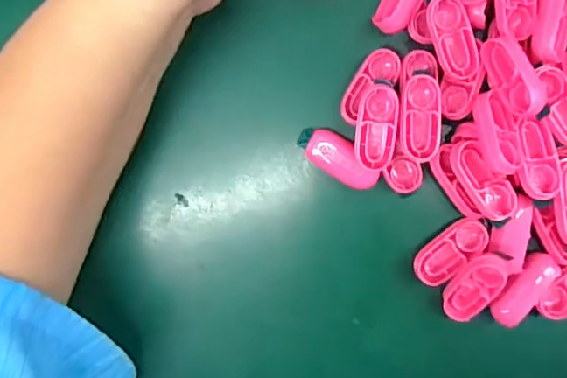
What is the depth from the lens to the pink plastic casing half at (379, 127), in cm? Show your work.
Edges: (380, 83), (372, 170)
True size parallel to the image plane ≈ 3.5 cm
Apparent size = √((380 - 372)² + (170 - 83)²) = 87 px
Focal length ≈ 540 px
Depth = focal length · true size / apparent size = 540 · 3.5 / 87 = 21.7 cm
